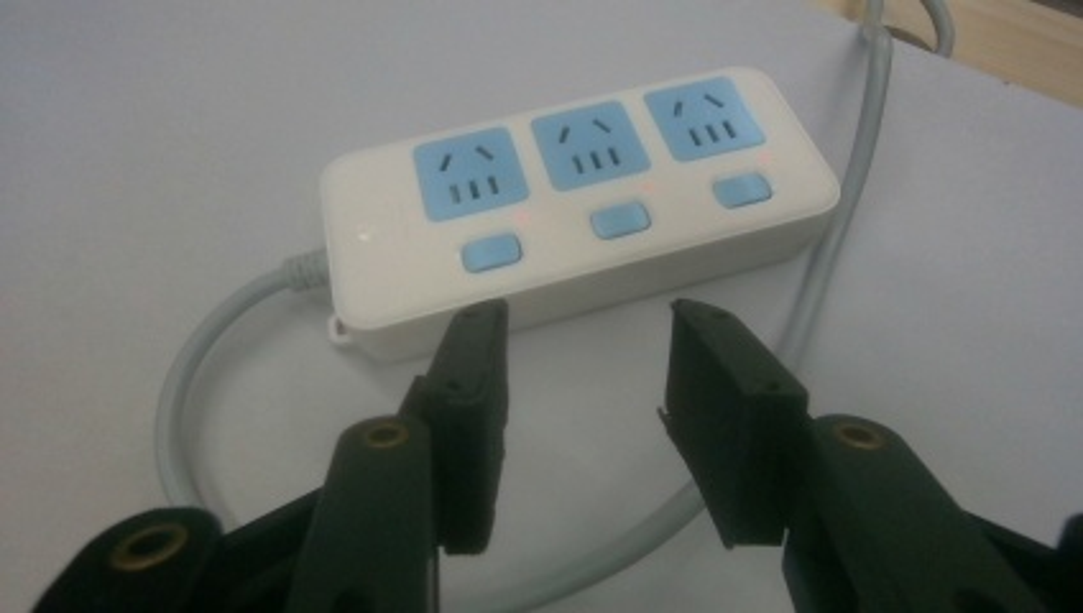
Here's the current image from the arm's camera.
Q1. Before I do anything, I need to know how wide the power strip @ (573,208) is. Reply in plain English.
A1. Around 7.3 cm, I'd say.

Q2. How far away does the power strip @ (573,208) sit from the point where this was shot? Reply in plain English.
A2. The power strip @ (573,208) sits about 17.9 cm away.

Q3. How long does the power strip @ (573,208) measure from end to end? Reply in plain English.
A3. Roughly 16.4 cm at its longest.

